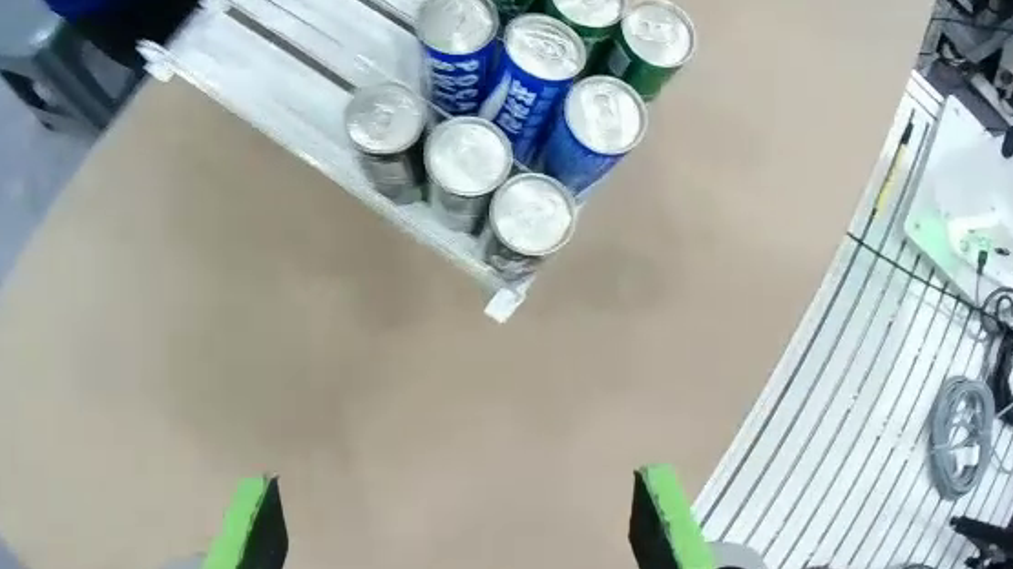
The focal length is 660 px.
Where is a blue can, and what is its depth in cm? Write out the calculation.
Pixel: (543, 55)
Edges: (498, 67), (558, 102)
Size in pixels = √((558 − 498)² + (102 − 67)²) = 69 px
Real size ≈ 4.4 cm
Depth = focal length × real size ÷ size in pixels = 660 × 4.4 ÷ 69 = 42.1 cm
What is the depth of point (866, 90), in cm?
56.2
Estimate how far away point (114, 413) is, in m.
0.490
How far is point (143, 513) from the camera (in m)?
0.481
